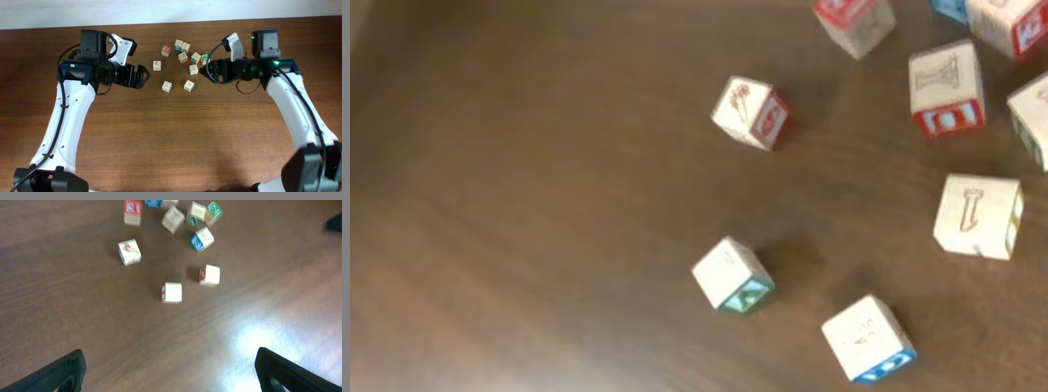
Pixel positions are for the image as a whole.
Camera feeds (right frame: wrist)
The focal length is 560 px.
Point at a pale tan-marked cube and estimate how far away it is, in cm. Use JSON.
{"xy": [978, 215], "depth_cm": 25.0}
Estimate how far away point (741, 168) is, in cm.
36.9
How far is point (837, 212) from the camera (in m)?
0.323
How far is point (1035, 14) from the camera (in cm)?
26.5
